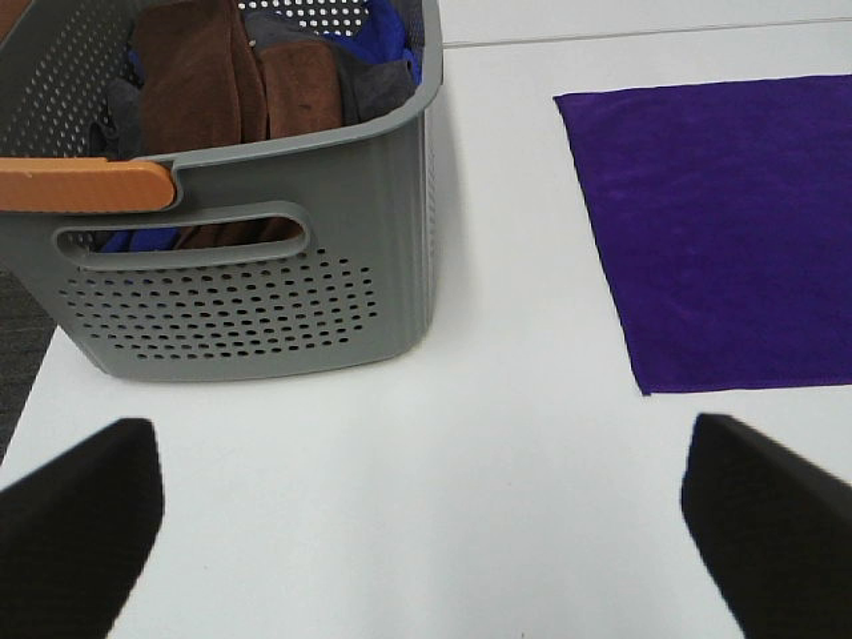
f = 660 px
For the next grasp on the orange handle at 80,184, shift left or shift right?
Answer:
left
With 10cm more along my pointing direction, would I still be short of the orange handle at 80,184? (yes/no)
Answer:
Yes
